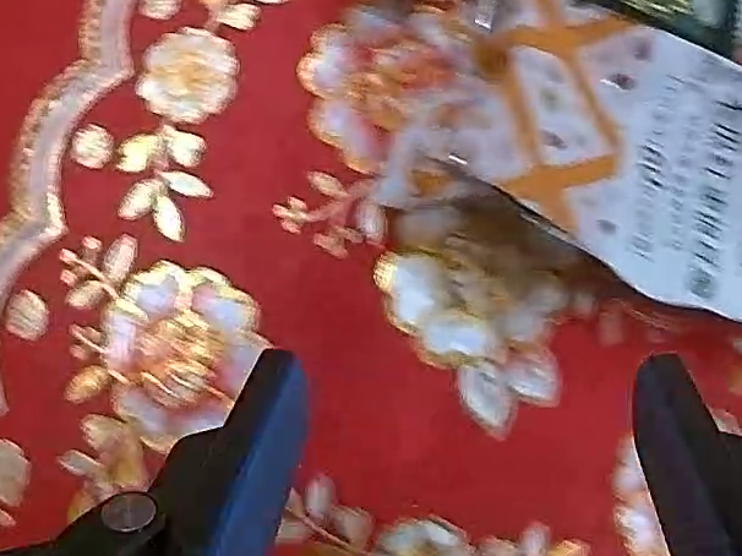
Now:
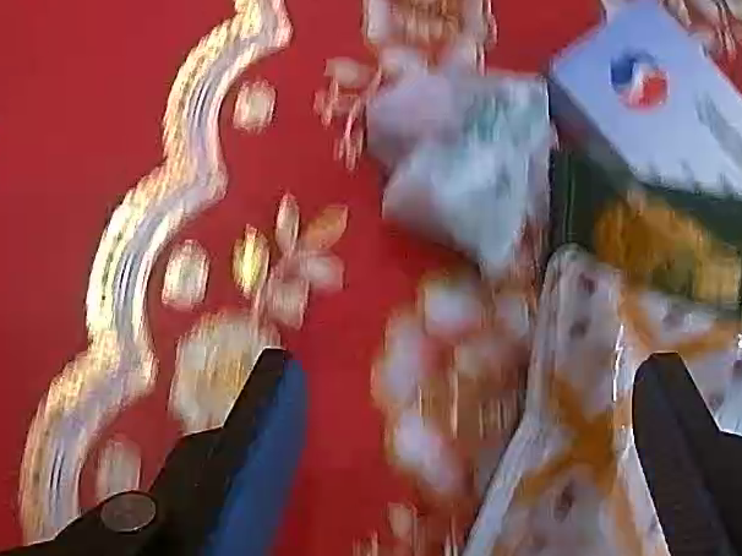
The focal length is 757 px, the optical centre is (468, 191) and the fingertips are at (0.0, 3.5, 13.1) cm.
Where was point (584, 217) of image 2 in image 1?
out of view
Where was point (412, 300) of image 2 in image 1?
[342, 16]
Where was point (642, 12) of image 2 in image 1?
out of view
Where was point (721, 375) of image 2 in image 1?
[622, 55]
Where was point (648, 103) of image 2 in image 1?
out of view
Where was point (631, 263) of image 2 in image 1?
out of view
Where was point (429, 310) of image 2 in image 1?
[356, 22]
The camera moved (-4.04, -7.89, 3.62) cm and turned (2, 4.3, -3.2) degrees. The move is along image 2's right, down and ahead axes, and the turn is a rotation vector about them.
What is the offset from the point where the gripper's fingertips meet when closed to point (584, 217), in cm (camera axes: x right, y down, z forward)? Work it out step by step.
In image 1: out of view, so can't triangulate
Estimated depth ~ 19.9 cm
Right of the camera = (x - centre x) * depth / focal length = (584 - 468) * 19.9 / 757 = 3.0 cm
Down from the camera = (y - centre y) * depth / focal length = (217 - 191) * 19.9 / 757 = 0.7 cm
Offset = (right, down, depth) - fingertips = (3.0, 0.7, 19.9) - (0.0, 3.5, 13.1) = (3.0, -2.8, 6.8) cm
If I closed now, would that point be between the fingertips? no
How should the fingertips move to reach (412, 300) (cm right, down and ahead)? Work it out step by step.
In image 1: (342, 16)
Lens distortion: small
Corrected for the turn = (342, 16) rotated by (-2, -4.3, 3.2) degrees = (293, 33)
Parallax in y = 33 - 300 = -267 px
Pixels from centre = 33 - 191 = -158 px
Depth = (focal length * move down - pixels from centre * move ahead) / parallax = (757 * (-7.89) - (-158) * 3.62) / (-267) = (-5972.73 - (-571.96)) / (-267) = -5400.77 / (-267) = 20.2 cm
Right of the camera = (x - centre x) * depth / focal length = (412 - 468) * 20.2 / 757 = -1.5 cm
Down from the camera = (y - centre y) * depth / focal length = (300 - 191) * 20.2 / 757 = 2.9 cm
Offset = (right, down, depth) - fingertips = (-1.5, 2.9, 20.2) - (0.0, 3.5, 13.1) = (-1.5, -0.6, 7.1) cm
If I closed now, would that point be between the fingertips? no
